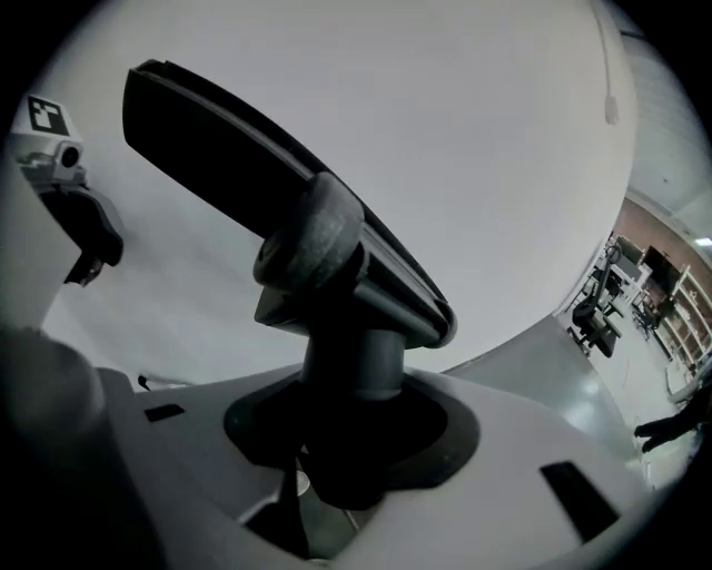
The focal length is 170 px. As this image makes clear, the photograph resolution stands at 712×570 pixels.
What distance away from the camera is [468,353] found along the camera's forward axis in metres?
0.707

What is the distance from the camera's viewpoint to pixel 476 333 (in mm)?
577

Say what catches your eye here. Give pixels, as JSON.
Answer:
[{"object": "nozzle", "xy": [323, 256]}]
